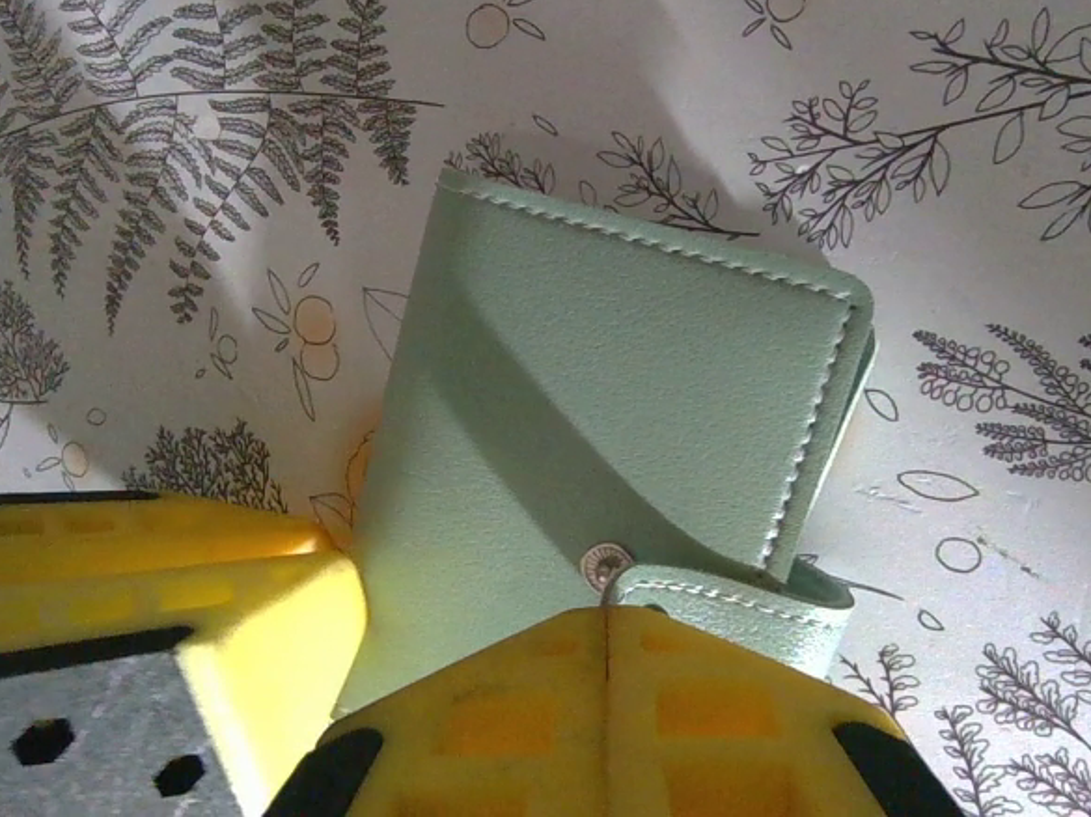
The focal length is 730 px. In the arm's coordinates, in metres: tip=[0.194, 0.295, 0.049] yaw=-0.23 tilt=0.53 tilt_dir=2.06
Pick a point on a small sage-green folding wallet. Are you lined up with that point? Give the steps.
Small sage-green folding wallet: pixel (618, 401)
Going straight down, the gripper lands at: (635, 611)
Gap right in the image ≈ -0.004 m
Gap up in the image ≈ 0.030 m
Image right, in the arm's axes = (cos(yaw), sin(yaw)) = (cos(-0.23), sin(-0.23)) = (0.974, -0.228)
Image up, in the arm's axes = (-sin(yaw), cos(yaw)) = (0.228, 0.974)
Move = gap right · image right + gap up · image up = -0.004 · (0.974, -0.228) + 0.030 · (0.228, 0.974) = (0.003, 0.030) m
New position = tip + move = (0.194, 0.295) + (0.003, 0.030) = (0.197, 0.325) m
Length of the move = √(0.003² + 0.030²) = 0.030 m
Lined up (within 0.02 m)? 0.030 ≥ 0.02, so no
